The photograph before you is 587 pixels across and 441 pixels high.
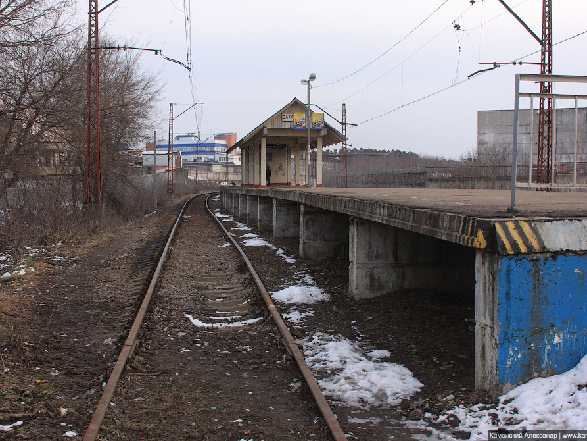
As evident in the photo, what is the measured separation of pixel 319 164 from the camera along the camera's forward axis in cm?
2788

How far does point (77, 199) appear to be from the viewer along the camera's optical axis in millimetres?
19054

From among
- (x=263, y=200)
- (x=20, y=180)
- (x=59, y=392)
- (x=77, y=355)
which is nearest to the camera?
(x=59, y=392)

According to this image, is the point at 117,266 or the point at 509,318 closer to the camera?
the point at 509,318

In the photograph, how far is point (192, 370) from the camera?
487 centimetres

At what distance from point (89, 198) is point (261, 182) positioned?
1155 centimetres

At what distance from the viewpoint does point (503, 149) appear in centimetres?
3792

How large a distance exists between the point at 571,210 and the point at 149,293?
224 inches

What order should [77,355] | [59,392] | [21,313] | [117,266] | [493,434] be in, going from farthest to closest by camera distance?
1. [117,266]
2. [21,313]
3. [77,355]
4. [59,392]
5. [493,434]

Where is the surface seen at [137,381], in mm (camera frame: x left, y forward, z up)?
(1470, 4511, -1516)

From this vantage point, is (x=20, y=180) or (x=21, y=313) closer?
(x=21, y=313)

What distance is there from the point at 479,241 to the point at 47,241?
40.3 ft

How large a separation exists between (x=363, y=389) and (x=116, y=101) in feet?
70.5

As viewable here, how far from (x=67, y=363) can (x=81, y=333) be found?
1.08 m

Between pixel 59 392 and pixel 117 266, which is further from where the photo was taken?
pixel 117 266

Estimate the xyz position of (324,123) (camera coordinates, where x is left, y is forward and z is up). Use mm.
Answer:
(-1773, 27652, 5575)

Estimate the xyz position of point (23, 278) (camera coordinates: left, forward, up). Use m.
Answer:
(4.86, 8.57, -1.03)

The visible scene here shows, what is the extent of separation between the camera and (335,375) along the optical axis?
4643 mm

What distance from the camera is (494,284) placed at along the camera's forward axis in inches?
146

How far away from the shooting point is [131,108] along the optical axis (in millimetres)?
23361

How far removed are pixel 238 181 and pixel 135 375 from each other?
7450 cm

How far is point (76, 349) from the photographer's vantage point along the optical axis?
5404 millimetres

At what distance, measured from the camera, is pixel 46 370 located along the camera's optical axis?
15.5ft
